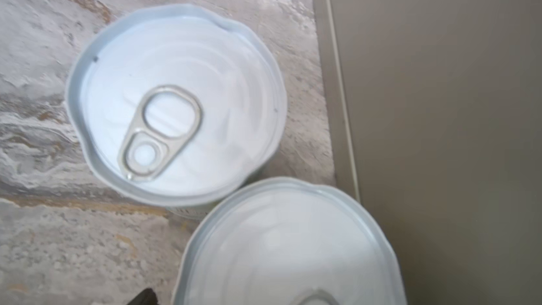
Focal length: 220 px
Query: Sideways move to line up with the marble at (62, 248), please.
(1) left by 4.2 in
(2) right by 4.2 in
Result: 1
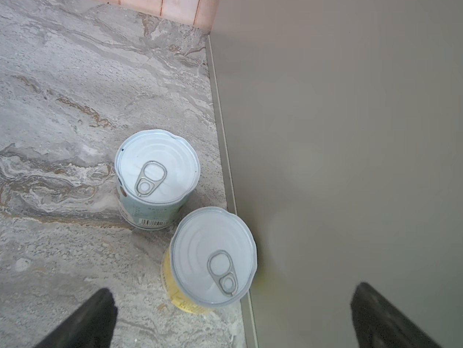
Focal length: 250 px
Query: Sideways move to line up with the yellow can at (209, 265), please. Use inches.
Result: left by 0.7 in
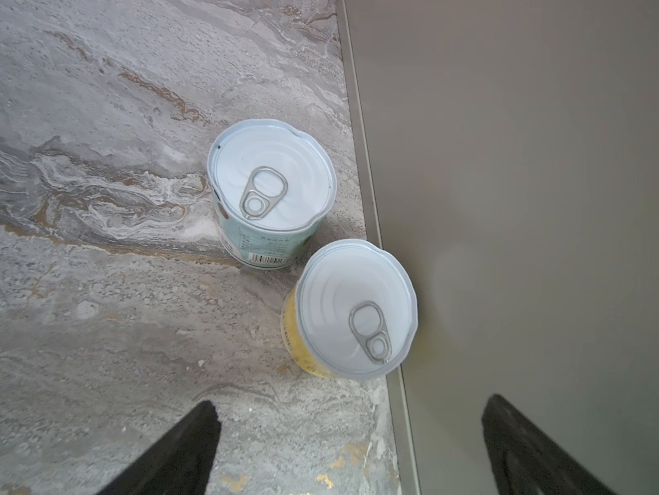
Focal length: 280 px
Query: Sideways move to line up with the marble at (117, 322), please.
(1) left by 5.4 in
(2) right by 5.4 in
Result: 1
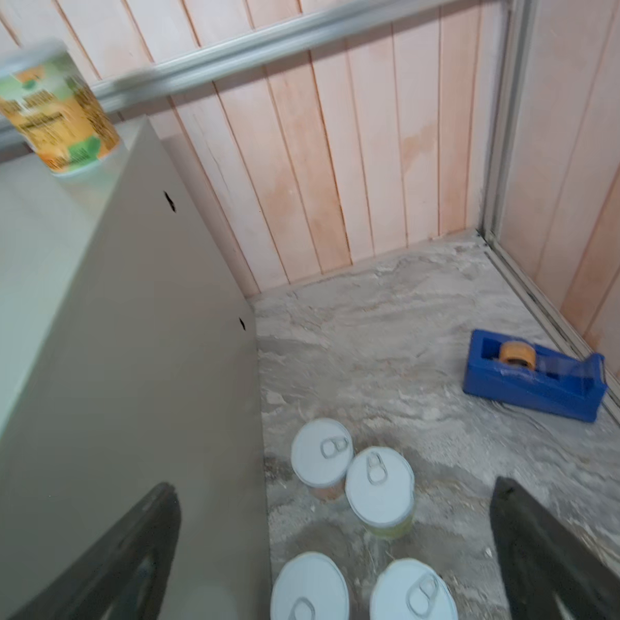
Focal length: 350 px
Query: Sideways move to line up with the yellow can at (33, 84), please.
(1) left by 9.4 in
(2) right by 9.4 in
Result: 1
